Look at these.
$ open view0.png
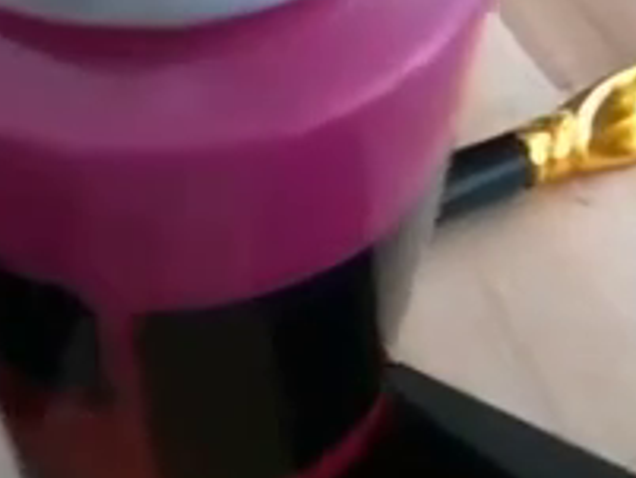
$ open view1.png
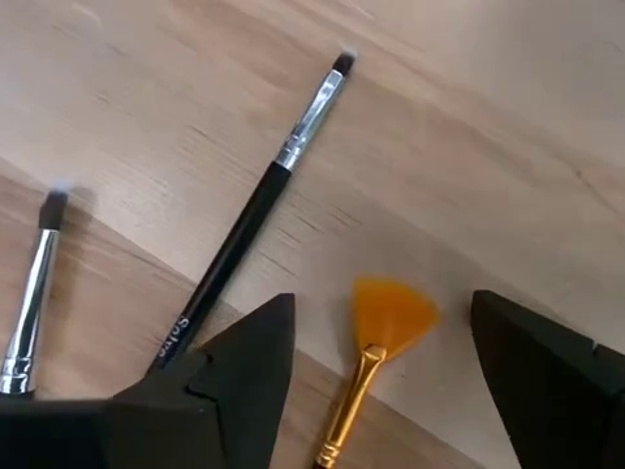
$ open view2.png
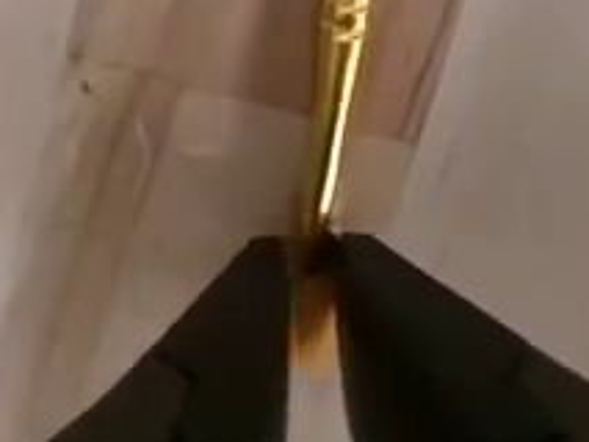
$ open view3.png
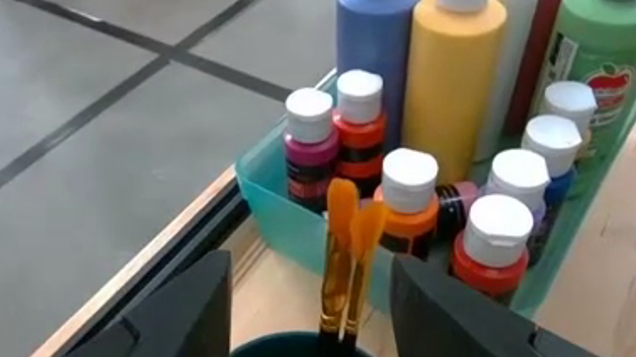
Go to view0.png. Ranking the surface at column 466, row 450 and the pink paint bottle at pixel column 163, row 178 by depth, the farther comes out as the surface at column 466, row 450.
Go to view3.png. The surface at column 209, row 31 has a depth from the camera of two hundred twenty-nine centimetres.
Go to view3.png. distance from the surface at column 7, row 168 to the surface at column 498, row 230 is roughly one hundred eighty-four centimetres
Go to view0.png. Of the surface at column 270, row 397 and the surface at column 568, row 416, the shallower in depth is the surface at column 270, row 397.
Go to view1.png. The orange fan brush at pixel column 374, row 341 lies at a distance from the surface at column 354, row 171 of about four centimetres.
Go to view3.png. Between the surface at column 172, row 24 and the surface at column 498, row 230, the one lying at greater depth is the surface at column 172, row 24.
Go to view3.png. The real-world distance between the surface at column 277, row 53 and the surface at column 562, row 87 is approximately one hundred ninety-one centimetres.
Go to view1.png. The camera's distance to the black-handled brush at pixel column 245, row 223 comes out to ten centimetres.
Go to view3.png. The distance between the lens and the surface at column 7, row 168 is one hundred seventy-two centimetres.
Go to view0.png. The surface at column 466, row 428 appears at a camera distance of nine centimetres.
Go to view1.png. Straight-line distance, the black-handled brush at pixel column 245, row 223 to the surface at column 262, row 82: four centimetres.
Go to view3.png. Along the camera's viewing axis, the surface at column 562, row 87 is thirty-two centimetres out.
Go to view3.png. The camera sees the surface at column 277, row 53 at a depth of two hundred fifteen centimetres.
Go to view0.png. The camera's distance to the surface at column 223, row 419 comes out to six centimetres.
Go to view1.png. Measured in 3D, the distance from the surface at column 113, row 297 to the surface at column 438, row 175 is nine centimetres.
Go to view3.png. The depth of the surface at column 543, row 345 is seven centimetres.
